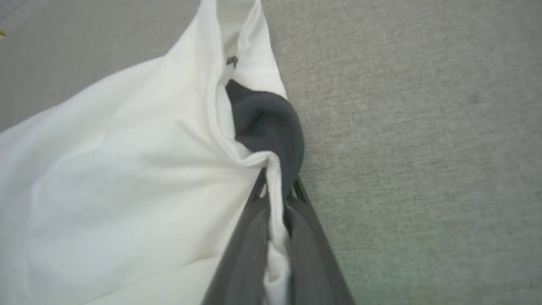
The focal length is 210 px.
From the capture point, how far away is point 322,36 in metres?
0.119

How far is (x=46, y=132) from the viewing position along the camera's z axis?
0.461 ft

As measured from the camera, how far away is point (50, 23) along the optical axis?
0.762ft

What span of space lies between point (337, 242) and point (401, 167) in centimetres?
4.5

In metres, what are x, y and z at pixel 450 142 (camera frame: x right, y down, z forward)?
(0.080, -0.004, 0.091)

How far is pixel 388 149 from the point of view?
9.7 centimetres

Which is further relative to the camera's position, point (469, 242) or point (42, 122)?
point (42, 122)

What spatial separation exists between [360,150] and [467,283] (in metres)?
0.068

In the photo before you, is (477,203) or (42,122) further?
(42,122)

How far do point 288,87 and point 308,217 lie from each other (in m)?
0.074

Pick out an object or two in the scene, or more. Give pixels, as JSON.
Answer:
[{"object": "shirt", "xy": [127, 191]}]

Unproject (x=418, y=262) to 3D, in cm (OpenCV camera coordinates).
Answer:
(6.3, 4.7, 8.7)

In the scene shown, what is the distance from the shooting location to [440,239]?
0.086m

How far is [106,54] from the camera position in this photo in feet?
0.570

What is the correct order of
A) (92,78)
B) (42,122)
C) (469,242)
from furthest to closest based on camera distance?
(92,78)
(42,122)
(469,242)

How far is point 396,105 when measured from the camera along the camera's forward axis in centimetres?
10.0

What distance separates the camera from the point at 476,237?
83 millimetres

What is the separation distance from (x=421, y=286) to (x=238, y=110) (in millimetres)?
112
